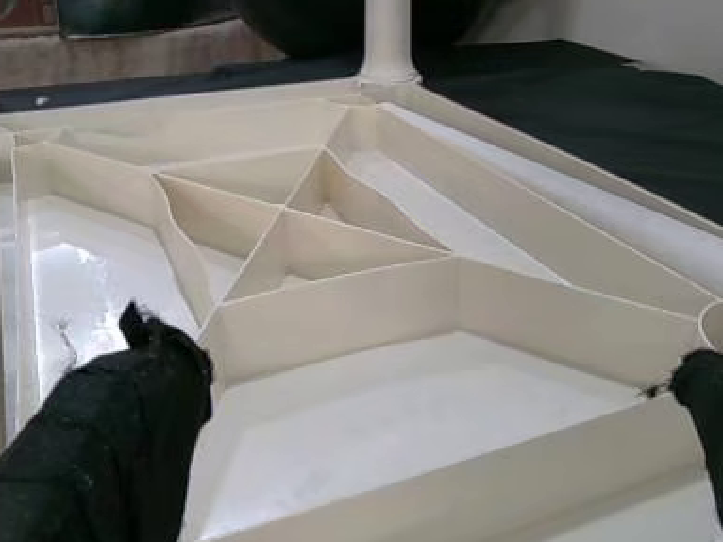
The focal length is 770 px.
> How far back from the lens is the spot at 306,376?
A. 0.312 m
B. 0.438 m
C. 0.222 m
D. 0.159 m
A. 0.312 m
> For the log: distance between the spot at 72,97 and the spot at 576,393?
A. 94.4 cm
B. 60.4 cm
B. 60.4 cm
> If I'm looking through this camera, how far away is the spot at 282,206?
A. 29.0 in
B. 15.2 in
B. 15.2 in
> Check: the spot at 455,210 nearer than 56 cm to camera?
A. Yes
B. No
A. Yes
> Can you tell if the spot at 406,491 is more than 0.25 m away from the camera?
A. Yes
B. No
B. No
